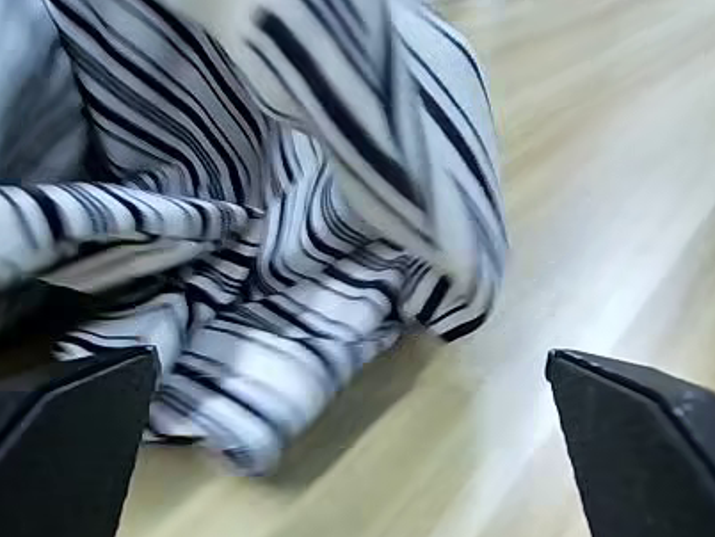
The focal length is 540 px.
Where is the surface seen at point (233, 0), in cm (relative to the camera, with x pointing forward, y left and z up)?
(10.1, 2.1, 4.6)

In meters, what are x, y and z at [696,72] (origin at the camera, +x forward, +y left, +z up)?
(0.446, -0.269, 0.154)

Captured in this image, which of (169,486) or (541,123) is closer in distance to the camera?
(169,486)

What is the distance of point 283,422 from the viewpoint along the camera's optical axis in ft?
0.393

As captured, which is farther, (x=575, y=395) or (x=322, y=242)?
(x=322, y=242)

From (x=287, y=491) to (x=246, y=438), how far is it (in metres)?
0.015

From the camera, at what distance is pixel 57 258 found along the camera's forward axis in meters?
0.132

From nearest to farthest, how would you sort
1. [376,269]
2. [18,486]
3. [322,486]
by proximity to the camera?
1. [18,486]
2. [322,486]
3. [376,269]

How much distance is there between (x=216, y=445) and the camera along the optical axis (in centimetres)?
11.8

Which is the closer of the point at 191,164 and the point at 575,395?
the point at 575,395

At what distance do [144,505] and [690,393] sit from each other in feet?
0.346

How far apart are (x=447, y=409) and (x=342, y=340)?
32 mm

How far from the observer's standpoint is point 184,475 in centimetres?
11.8

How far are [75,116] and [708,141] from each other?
30.2 cm

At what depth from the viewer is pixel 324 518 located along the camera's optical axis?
106 mm

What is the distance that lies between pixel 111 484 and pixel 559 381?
7.7cm

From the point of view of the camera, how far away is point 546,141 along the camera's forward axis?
1.056ft

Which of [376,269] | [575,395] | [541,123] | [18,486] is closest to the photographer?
[18,486]

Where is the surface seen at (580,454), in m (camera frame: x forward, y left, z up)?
(0.084, -0.037, -0.030)

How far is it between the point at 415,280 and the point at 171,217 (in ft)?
0.227

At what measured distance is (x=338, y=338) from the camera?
0.137 metres

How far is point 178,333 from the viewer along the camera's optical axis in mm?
152

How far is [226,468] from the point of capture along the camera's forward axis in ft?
0.389
